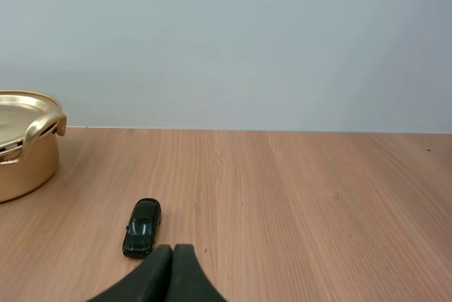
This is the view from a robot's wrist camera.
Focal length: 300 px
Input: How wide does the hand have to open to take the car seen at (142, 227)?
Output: 2.8 centimeters
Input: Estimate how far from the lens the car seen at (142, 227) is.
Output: 27.8 centimeters
